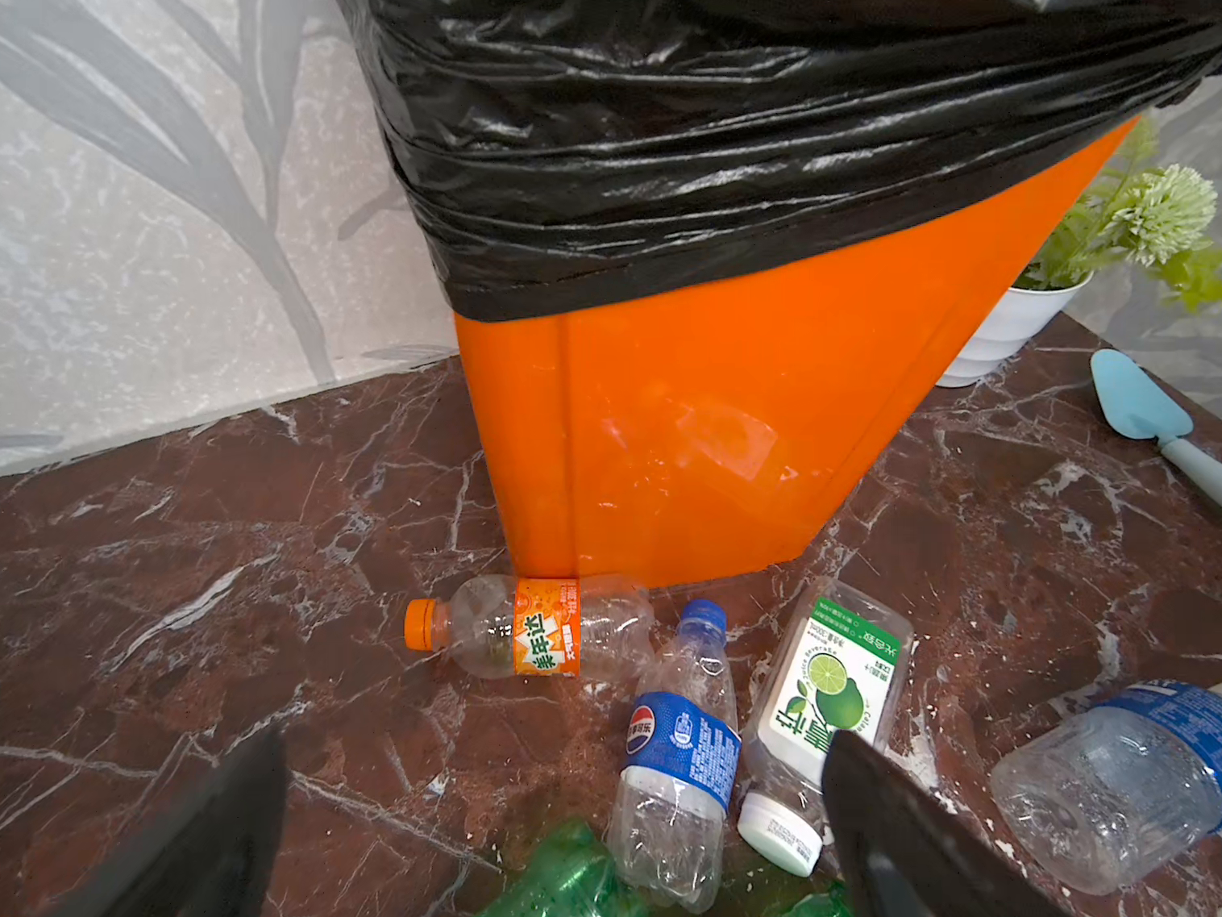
Tell me the width of the orange-label bottle seen at <547, 610> in the real world. Measure in millimetres. -> ~41 mm
Which object lies further away from the lens, the green bottle seen at <568, 899> or the orange-label bottle seen at <547, 610>? -> the orange-label bottle
Tell me how far into the scene the blue cap sits, measured from the camera. Measure in millimetres. -> ~364 mm
What's the distance to the blue label seen at <681, 742> from the camera position? Measure in millimetres. -> ~299 mm
In three-dimensional space, how far apart are the green bottle seen at <568, 899> and the blue label seen at <681, 742>? Measure in millimetres. -> ~91 mm
